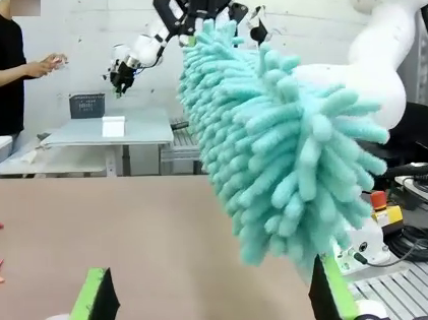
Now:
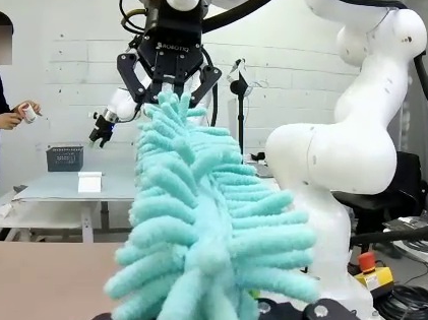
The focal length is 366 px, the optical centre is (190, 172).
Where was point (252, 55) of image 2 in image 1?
[271, 2]
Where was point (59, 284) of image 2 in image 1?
[94, 212]
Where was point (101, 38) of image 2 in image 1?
out of view
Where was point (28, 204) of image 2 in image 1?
[54, 150]
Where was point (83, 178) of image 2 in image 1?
[107, 122]
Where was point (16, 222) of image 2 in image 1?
[42, 168]
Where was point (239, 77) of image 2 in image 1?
[259, 24]
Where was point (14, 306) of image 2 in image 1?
[54, 232]
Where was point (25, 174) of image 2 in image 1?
[48, 122]
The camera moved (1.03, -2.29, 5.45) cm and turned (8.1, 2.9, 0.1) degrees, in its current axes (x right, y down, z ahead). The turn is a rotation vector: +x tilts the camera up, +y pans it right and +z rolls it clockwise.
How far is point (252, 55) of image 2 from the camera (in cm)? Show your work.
In image 1: (271, 2)
Lens distortion: too large to triangulate
Estimated depth ≈ 331.3 cm
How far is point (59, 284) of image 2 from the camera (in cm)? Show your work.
In image 1: (94, 212)
Lens distortion: too large to triangulate
Estimated depth ≈ 54.5 cm
